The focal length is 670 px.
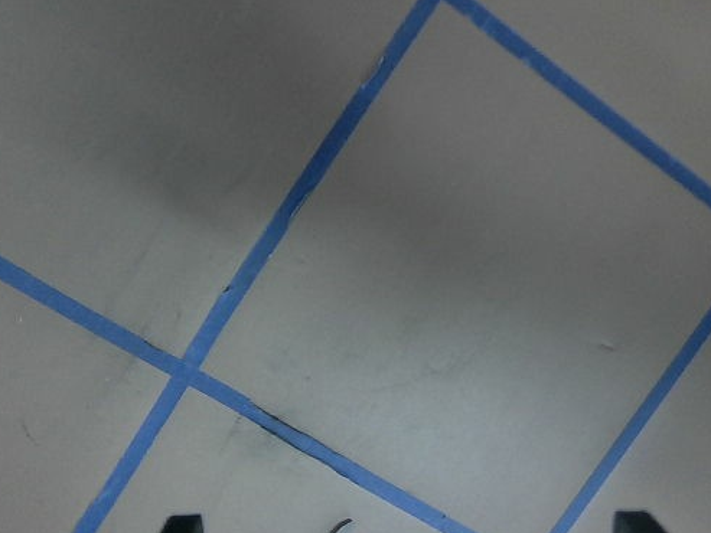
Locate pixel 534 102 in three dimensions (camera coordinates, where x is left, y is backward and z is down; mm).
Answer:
(-95, -357, -87)

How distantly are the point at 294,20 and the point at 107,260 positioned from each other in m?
0.153

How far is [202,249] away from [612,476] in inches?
10.74

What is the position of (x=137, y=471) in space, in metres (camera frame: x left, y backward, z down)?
(0.117, -0.356, 0.111)

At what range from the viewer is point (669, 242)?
14.92 inches

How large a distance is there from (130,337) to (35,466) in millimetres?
86

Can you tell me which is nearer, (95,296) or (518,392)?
(95,296)

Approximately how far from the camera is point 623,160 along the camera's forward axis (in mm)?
369

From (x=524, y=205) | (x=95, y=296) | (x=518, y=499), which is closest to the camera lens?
(x=95, y=296)

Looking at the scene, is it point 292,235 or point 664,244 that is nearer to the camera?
point 292,235

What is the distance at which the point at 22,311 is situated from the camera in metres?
0.337

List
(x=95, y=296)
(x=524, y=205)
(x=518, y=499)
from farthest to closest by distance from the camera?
(x=518, y=499)
(x=524, y=205)
(x=95, y=296)

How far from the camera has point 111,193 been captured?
0.335 m

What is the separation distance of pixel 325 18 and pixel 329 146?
63mm

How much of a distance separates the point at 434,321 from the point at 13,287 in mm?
219

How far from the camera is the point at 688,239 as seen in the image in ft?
1.248

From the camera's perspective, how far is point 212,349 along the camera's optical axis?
353mm

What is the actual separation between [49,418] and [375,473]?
0.178 m

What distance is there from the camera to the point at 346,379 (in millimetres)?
365

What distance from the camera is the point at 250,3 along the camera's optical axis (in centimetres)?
33.2

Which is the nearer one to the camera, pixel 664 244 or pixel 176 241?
pixel 176 241

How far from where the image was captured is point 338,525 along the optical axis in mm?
375

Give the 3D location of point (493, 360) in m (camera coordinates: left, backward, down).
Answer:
(-0.078, -0.375, 0.053)
